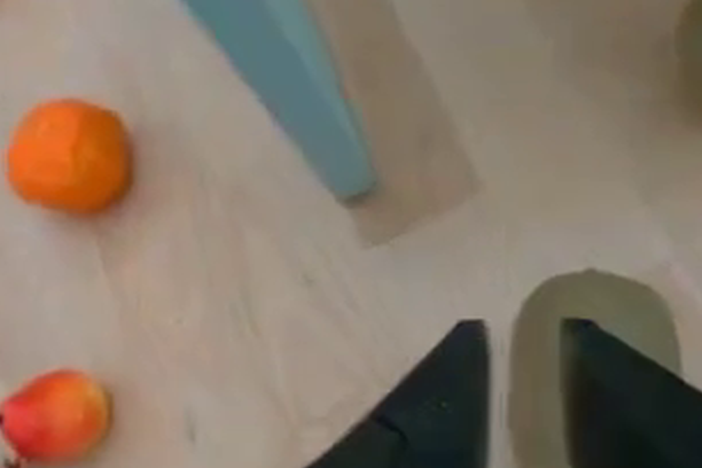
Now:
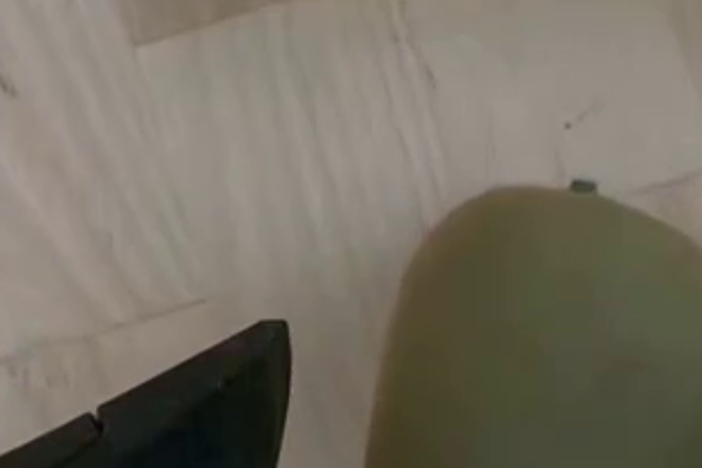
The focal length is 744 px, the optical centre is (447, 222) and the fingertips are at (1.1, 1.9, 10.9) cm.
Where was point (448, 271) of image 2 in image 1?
[530, 317]
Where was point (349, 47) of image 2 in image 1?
[470, 231]
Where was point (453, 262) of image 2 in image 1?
[534, 314]
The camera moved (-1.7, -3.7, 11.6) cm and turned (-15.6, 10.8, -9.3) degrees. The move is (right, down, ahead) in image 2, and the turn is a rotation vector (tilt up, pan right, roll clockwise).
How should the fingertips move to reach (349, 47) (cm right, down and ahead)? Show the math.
In image 1: (470, 231)
Lens distortion: small, but the point shifts too little to triangulate reliably
Depth by eye ≈ 13.4 cm
Right of the camera = (x − centre x) × depth / focal length = (349 − 447) × 13.4 / 744 = -1.8 cm
Down from the camera = (y − centre y) × depth / focal length = (47 − 222) × 13.4 / 744 = -3.2 cm
Offset = (right, down, depth) − fingertips = (-1.8, -3.2, 13.4) − (1.1, 1.9, 10.9) = (-2.9, -5.1, 2.5) cm
Would closing now pinch that exact spot? no
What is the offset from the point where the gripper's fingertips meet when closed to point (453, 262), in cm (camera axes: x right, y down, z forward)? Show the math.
In image 1: (534, 314)
Lens distortion: small
Without the rotation = (534, 314) rotated by (15.6, -10.8, 9.3) degrees = (394, 112)
Parallax in y = 112 − 262 = -150 px
Pixels from centre = 112 − 222 = -110 px
Depth = (focal length × move down − pixels from centre × move ahead) / parallax = (744 × (-3.7) − (-110) × 11.6) / (-150) = (-2752.8 − (-1276)) / (-150) = -1476.8 / (-150) = 9.8 cm
Right of the camera = (x − centre x) × depth / focal length = (453 − 447) × 9.8 / 744 = 0.1 cm
Down from the camera = (y − centre y) × depth / focal length = (262 − 222) × 9.8 / 744 = 0.5 cm
Offset = (right, down, depth) − fingertips = (0.1, 0.5, 9.8) − (1.1, 1.9, 10.9) = (-1.0, -1.4, -1.1) cm
Would closing now pinch that exact spot? maybe
